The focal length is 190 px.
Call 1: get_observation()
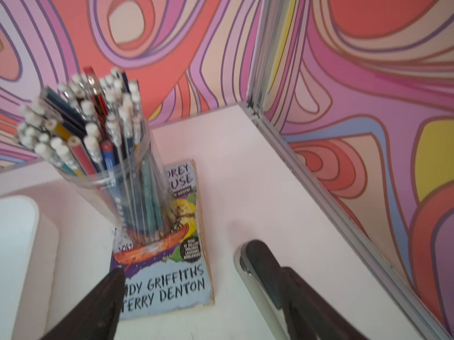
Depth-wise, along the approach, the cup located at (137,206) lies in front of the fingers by 4 inches.
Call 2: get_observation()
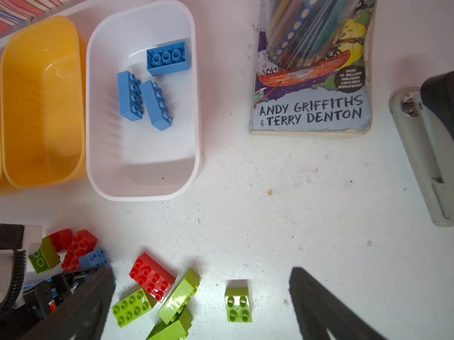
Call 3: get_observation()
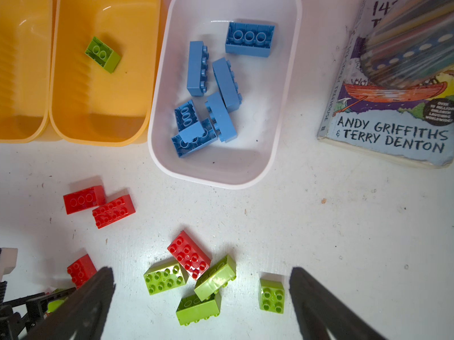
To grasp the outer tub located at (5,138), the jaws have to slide left.
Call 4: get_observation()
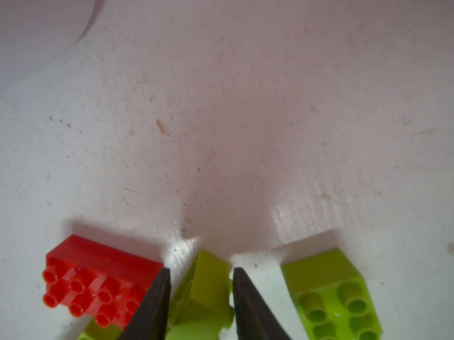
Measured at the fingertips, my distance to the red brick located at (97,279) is 2 inches.
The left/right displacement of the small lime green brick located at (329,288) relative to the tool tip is 2 inches to the right.
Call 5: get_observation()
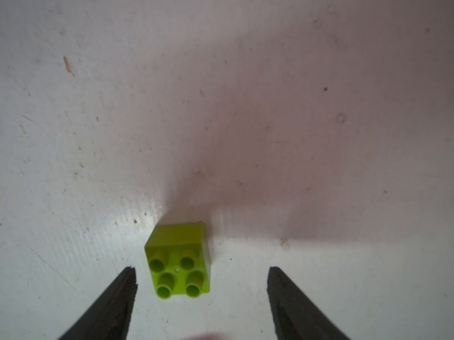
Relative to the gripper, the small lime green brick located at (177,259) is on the left.
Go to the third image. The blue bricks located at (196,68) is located 10 inches from the end effector's fingertips.
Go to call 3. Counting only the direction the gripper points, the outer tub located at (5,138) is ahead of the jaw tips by 10 inches.
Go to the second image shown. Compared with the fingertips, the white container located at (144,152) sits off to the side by 3 inches to the left.
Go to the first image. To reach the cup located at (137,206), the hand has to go left.
